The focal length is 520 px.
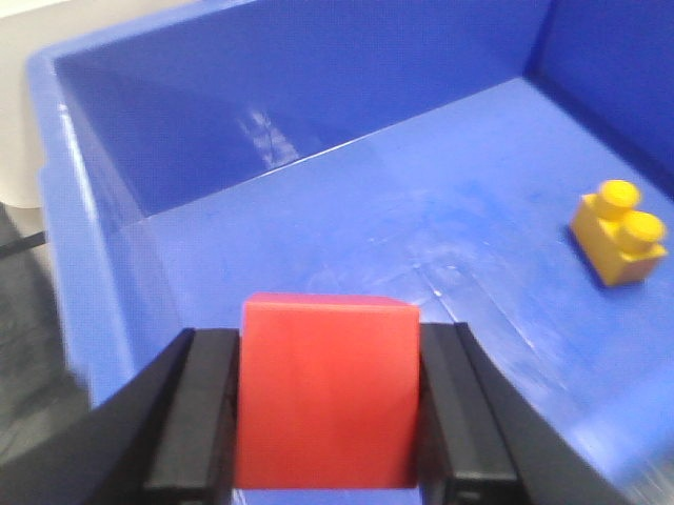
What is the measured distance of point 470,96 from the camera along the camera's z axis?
526 mm

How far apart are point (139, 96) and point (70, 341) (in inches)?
8.61

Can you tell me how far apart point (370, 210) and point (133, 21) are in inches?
9.11

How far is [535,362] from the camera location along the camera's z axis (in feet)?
1.157

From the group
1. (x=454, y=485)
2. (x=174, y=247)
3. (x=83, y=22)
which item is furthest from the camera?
(x=174, y=247)

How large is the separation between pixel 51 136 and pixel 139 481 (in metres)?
0.269

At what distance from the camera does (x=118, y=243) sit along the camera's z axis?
0.279 meters

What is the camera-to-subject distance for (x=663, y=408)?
0.582ft

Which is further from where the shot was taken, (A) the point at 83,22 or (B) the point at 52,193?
(A) the point at 83,22

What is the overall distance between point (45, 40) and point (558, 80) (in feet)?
1.496

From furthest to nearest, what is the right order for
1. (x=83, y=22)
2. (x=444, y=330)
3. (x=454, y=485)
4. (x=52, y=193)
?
(x=83, y=22) → (x=52, y=193) → (x=444, y=330) → (x=454, y=485)

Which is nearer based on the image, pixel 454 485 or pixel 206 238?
pixel 454 485

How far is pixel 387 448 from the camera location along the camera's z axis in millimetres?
98

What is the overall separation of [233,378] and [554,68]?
523 millimetres

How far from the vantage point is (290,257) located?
424mm

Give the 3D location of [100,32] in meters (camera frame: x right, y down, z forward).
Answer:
(-0.149, -0.135, 0.351)

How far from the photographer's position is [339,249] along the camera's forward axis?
42.5cm

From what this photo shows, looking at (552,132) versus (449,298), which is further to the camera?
(552,132)

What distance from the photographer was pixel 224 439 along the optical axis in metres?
0.083

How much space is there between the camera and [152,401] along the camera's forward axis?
0.081 meters

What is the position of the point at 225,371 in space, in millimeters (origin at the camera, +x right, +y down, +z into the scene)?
(-18, 26, 96)

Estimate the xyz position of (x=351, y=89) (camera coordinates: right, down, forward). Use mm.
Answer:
(25, -125, 454)

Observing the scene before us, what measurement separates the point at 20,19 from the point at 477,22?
36.2 centimetres
